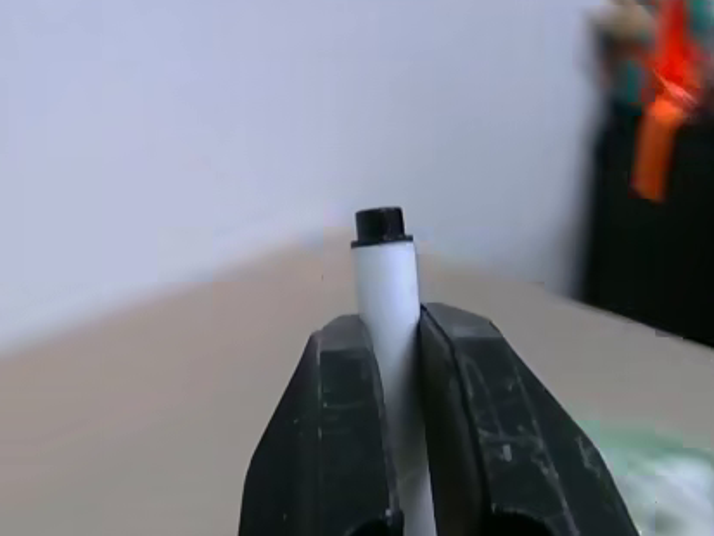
the point at (671, 19) vs the black marker at (384, 294) nearer ... the black marker at (384, 294)
